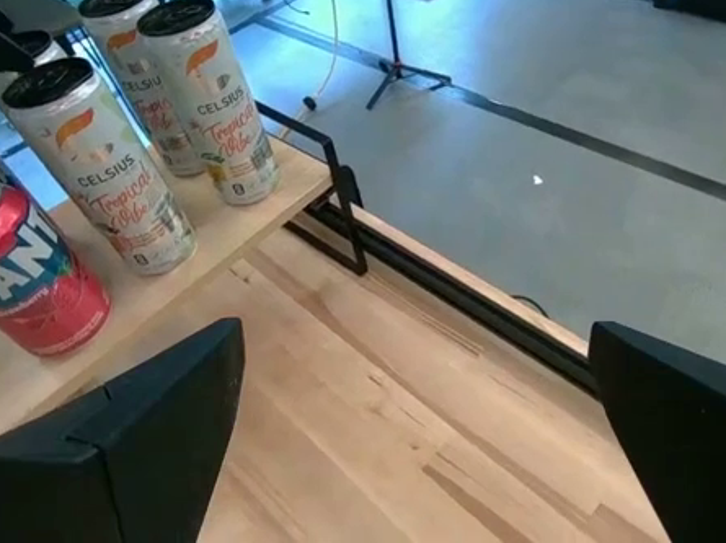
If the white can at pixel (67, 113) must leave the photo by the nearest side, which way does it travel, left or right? Left
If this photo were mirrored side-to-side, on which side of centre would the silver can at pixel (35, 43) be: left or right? Right
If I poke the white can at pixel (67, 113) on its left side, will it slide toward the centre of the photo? Yes
